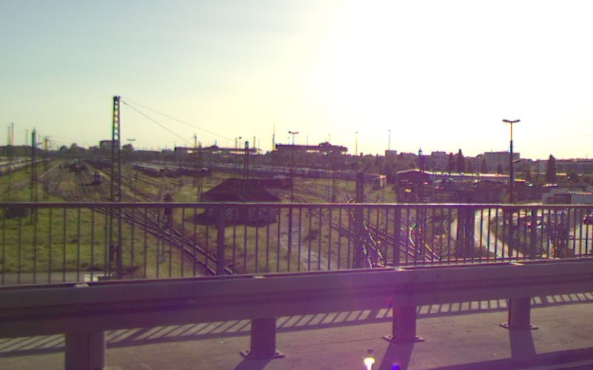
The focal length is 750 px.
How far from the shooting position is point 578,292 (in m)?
8.80

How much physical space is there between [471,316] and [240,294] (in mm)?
2630

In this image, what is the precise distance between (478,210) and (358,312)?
3.56 meters

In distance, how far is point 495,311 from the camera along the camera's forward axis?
25.0 ft

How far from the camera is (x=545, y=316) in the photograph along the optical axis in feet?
24.5

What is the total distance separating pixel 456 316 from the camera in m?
7.37

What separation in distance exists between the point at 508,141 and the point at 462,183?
16322 millimetres

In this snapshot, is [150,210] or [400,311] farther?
[150,210]

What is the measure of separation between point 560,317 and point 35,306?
490 cm

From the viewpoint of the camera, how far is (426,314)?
7468 mm

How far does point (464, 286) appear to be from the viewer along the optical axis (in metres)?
6.62

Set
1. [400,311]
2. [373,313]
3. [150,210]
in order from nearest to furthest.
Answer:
1. [400,311]
2. [373,313]
3. [150,210]

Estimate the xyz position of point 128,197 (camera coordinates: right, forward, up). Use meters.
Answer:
(-1.76, 8.50, -0.13)

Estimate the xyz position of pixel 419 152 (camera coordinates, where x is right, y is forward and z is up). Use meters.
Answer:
(11.48, 68.70, 2.87)

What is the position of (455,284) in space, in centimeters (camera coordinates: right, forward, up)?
(143, 661, -86)

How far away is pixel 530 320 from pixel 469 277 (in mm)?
1035

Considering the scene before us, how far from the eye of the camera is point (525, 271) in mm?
6974

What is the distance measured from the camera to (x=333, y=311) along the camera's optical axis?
754 cm

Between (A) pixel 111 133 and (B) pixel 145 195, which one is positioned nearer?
(B) pixel 145 195

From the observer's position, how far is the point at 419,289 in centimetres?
648

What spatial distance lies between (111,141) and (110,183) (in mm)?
3062

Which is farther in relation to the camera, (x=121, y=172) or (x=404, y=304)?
(x=121, y=172)

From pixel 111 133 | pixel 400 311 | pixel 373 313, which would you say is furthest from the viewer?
pixel 111 133
